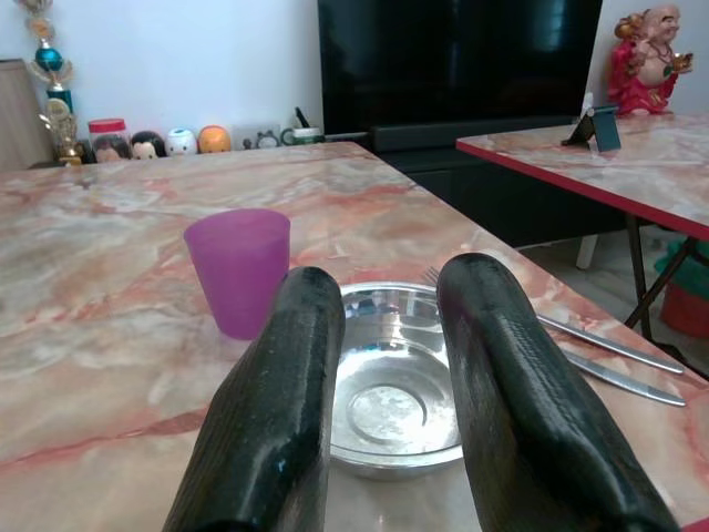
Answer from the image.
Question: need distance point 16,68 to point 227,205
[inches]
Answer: 41.5 inches

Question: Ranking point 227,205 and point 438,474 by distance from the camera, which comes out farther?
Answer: point 227,205

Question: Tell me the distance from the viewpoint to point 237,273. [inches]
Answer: 12.0 inches

